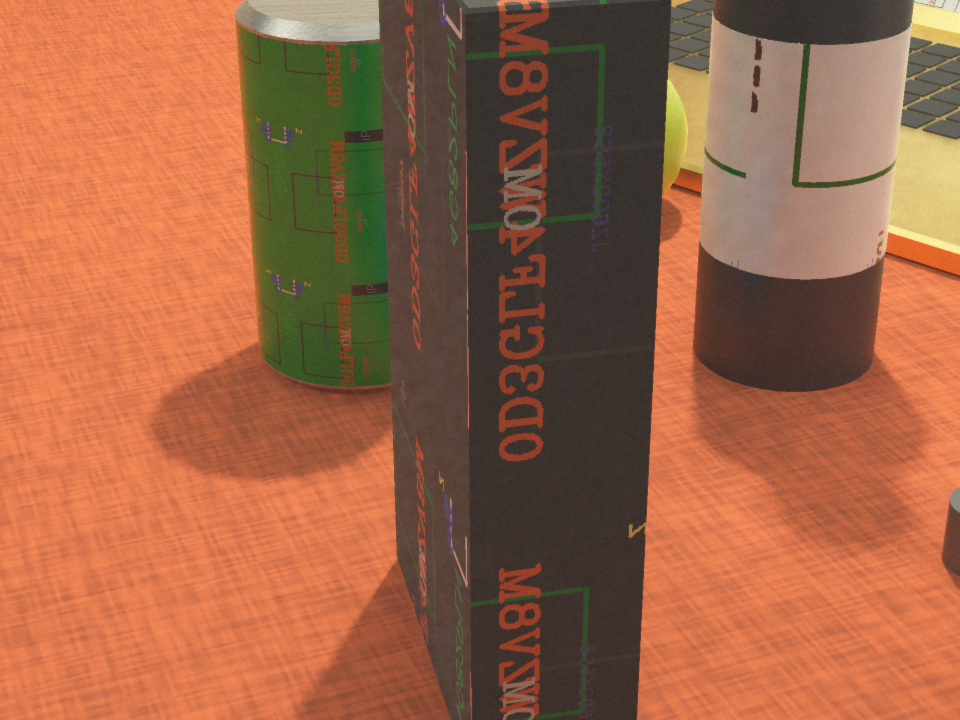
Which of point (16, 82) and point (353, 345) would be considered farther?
point (16, 82)

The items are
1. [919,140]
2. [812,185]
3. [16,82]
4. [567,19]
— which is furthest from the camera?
[16,82]

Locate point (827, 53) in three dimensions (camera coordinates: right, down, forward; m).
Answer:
(0.101, -0.089, 0.500)

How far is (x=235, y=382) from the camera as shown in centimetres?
56.0

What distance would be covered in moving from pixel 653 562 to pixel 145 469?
15.5 cm

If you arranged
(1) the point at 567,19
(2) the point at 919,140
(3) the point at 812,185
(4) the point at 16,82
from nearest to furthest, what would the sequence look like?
(1) the point at 567,19 → (3) the point at 812,185 → (2) the point at 919,140 → (4) the point at 16,82

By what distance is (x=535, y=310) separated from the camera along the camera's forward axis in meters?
0.337

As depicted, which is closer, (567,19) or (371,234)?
(567,19)

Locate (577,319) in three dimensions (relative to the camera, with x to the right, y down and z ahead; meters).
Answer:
(0.019, -0.008, 0.340)

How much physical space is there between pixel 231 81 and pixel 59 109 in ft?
0.276

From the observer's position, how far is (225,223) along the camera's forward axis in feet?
2.217

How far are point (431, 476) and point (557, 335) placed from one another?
7.1 cm

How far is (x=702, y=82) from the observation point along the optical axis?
0.788 meters

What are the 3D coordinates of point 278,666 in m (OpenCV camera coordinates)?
(-0.050, 0.076, 0.428)

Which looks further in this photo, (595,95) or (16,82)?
(16,82)

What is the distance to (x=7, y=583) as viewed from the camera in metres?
0.461

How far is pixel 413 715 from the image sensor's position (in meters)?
0.412

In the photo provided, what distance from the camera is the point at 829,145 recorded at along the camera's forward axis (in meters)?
0.513

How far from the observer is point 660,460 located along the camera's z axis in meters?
0.515

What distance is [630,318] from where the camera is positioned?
343mm

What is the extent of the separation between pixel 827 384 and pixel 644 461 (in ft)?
0.685

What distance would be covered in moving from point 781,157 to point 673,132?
0.441ft

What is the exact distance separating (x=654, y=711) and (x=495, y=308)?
0.128m
